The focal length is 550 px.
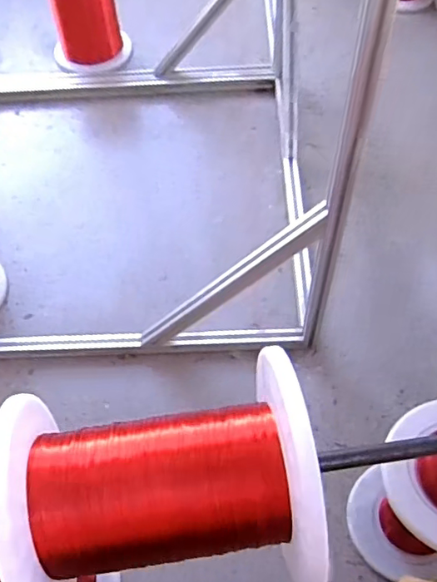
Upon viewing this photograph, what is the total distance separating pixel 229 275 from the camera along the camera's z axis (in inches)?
35.93

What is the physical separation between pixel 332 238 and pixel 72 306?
1.846 feet

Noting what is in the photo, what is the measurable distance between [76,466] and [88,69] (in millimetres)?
1422

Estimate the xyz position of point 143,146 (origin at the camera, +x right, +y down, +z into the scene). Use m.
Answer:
(-0.186, -0.334, 1.448)

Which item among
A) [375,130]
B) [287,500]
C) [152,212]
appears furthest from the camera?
[375,130]

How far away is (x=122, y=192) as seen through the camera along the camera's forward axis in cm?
133.5

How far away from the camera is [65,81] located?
5.256ft

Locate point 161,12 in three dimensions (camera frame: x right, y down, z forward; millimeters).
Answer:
(-175, -798, 1854)

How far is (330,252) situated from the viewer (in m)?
0.864

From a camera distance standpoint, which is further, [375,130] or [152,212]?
[375,130]

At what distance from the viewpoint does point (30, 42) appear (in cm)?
171.5

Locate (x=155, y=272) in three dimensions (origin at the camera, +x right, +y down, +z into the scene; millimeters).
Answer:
(-131, -28, 1157)

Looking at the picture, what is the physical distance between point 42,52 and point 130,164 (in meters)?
0.534

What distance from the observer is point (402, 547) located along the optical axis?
78.7 cm

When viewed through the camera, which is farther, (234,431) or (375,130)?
(375,130)

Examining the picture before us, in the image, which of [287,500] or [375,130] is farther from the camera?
[375,130]

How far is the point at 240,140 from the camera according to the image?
4.695ft

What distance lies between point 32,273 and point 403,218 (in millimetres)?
886

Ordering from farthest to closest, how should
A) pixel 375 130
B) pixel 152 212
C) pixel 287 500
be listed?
pixel 375 130
pixel 152 212
pixel 287 500

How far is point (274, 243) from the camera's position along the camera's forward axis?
87.3 cm

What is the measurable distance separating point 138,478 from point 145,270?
791 millimetres

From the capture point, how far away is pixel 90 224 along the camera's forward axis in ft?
4.199

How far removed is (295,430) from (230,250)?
823 millimetres
